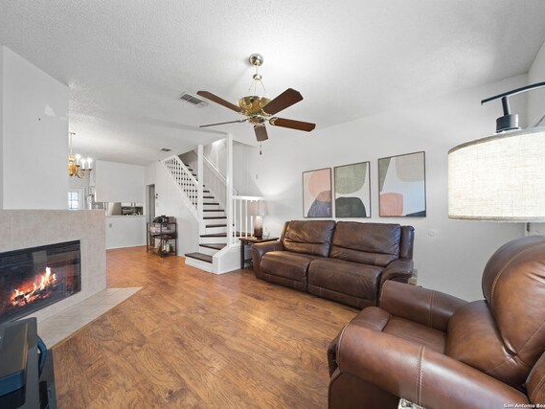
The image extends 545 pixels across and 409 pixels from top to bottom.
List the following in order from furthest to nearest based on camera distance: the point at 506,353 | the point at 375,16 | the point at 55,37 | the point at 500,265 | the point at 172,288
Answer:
the point at 172,288
the point at 55,37
the point at 375,16
the point at 500,265
the point at 506,353

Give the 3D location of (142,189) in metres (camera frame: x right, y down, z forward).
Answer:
(-4.23, -0.50, 7.25)

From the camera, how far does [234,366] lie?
1637 millimetres

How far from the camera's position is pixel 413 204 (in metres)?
2.91

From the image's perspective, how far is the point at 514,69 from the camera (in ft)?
7.10

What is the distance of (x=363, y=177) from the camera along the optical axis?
3367 millimetres

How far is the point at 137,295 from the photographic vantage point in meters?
3.03

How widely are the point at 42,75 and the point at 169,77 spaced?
4.33ft

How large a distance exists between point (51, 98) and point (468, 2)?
3969mm

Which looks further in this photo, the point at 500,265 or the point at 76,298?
the point at 76,298

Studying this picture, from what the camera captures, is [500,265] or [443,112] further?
[443,112]

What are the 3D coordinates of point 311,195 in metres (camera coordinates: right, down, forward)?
(0.74, -0.16, 3.99)

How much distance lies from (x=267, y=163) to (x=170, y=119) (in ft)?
6.65

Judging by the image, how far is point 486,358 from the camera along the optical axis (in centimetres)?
76

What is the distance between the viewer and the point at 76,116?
3462 millimetres

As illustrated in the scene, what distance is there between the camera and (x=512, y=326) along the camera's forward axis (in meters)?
0.74

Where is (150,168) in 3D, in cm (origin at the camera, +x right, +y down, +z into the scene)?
(-382, -115, 701)

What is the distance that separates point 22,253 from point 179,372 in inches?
80.8

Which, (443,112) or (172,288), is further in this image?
(172,288)

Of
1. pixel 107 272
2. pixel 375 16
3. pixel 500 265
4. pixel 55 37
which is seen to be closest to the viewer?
pixel 500 265

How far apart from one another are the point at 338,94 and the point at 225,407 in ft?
10.4

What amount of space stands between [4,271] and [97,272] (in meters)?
1.13

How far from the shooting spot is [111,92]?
9.01 ft
